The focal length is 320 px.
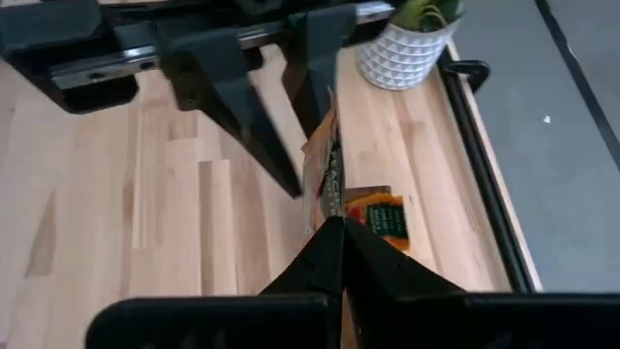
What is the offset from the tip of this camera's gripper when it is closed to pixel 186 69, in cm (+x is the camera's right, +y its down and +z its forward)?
(-6.6, -6.5, 2.8)

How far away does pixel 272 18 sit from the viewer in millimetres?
157

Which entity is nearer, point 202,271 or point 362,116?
point 202,271

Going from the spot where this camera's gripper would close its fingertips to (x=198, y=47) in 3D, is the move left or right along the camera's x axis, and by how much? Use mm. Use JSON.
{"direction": "left", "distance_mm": 57}

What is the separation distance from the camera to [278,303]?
35mm

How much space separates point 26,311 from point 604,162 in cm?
227.9

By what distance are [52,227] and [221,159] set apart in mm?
237

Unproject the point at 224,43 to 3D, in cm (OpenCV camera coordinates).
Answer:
(-3.7, -5.6, 13.2)

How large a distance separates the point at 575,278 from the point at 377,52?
5.176 feet

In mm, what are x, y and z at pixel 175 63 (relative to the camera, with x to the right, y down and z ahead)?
(-59, -48, 134)

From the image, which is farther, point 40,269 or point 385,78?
point 385,78

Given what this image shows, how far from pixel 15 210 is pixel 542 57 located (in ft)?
7.966

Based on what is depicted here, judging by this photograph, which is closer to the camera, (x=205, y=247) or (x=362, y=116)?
(x=205, y=247)

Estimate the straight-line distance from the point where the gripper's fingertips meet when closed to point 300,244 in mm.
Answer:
332

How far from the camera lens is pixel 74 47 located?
12.3 centimetres

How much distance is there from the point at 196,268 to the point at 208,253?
24 millimetres

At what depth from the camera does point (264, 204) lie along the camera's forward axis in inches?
17.69

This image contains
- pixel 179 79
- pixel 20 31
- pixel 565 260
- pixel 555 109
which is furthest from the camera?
pixel 555 109

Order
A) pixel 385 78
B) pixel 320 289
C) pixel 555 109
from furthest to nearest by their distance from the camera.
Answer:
pixel 555 109, pixel 385 78, pixel 320 289

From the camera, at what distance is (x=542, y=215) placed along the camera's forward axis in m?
1.525

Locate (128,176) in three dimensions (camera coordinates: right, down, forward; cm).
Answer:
(-26.5, 0.1, 45.0)

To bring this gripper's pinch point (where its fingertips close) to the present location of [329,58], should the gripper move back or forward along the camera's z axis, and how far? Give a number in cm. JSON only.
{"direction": "forward", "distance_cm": 4.7}

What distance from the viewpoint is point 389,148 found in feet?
1.622

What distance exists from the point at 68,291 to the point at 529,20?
258.4cm

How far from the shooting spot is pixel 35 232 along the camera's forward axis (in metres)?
0.413

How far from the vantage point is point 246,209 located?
44.4 centimetres

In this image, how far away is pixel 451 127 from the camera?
20.29 inches
